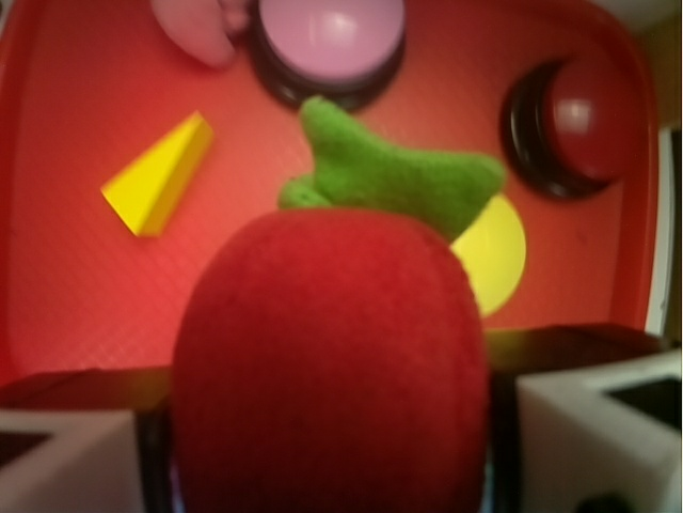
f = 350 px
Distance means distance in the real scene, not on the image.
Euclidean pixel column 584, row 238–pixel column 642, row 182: 0.056 meters.
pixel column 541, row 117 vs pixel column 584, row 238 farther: Pixel column 584, row 238.
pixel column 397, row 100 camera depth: 0.195 meters.
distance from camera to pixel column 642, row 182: 0.209 meters.
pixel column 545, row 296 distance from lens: 0.215 meters.
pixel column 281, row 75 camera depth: 0.172 meters.
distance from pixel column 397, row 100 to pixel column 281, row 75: 0.067 meters.
